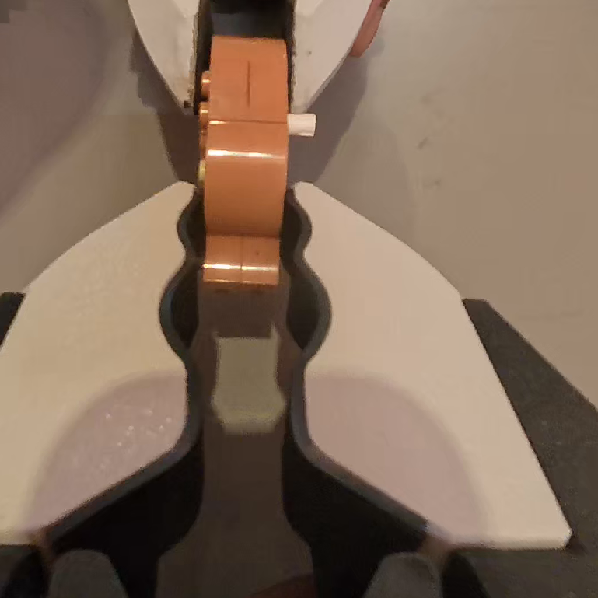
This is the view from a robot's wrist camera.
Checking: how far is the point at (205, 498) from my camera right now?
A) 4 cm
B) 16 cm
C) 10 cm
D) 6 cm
B
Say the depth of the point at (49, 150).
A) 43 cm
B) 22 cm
B
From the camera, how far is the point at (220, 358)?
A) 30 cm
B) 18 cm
B
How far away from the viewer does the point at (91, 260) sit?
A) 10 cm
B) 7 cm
A
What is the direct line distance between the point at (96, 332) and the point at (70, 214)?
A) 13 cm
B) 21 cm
A
